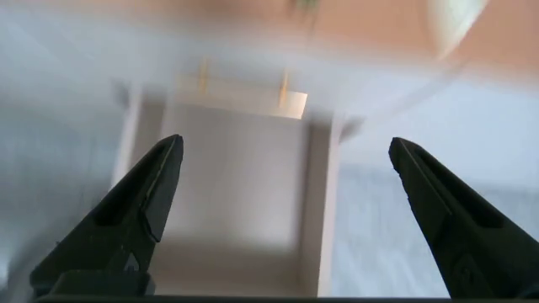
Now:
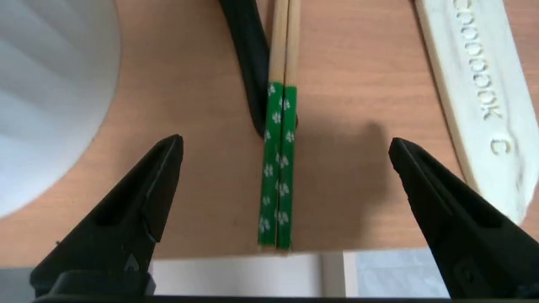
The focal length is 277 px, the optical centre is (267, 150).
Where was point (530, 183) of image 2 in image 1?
[472, 14]
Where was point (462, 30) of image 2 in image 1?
out of view
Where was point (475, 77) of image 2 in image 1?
out of view
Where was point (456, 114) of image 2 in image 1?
out of view
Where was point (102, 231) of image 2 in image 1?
on the gripper
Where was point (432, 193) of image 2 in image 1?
on the gripper
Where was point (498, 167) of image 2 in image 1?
out of view
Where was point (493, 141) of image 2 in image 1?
out of view
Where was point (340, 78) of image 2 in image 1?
out of view
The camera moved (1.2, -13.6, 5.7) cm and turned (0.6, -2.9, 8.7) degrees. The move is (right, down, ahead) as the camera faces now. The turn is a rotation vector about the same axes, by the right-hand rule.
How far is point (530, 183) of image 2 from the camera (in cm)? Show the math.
Same point in image 1: (472, 14)
Lens distortion: small
Corrected for the turn = (472, 14) rotated by (-0.6, 2.9, -8.7) degrees = (469, -19)
Parallax in y = -19 - 183 = -202 px
Pixels from centre = -19 - 150 = -169 px
Depth = (focal length × move down - pixels from centre × move ahead) / parallax = (277 × (-13.6) - (-169) × 5.7) / (-202) = (-3767.2 - (-963.3)) / (-202) = -2803.9 / (-202) = 13.9 cm
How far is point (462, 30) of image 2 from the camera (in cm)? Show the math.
Same point in image 1: out of view, so can't triangulate
Depth by eye ≈ 15.0 cm
